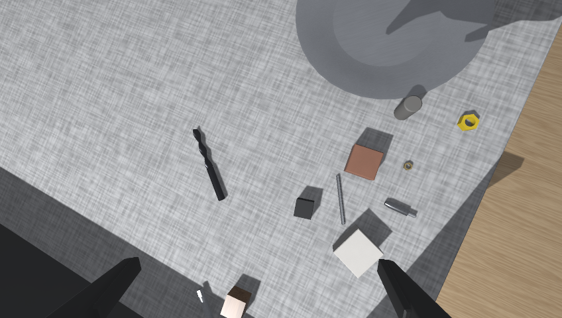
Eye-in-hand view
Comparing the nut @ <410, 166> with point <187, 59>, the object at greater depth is point <187, 59>.
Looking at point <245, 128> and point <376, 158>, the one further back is point <245, 128>.
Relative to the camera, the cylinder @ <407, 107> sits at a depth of 30.0 centimetres.
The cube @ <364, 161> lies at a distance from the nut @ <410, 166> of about 7.4 centimetres.
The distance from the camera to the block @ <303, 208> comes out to 33.6 centimetres.
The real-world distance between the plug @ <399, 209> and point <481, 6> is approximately 28.3 centimetres.
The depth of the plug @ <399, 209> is 32.9 centimetres.
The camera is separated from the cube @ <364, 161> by 31.4 centimetres.
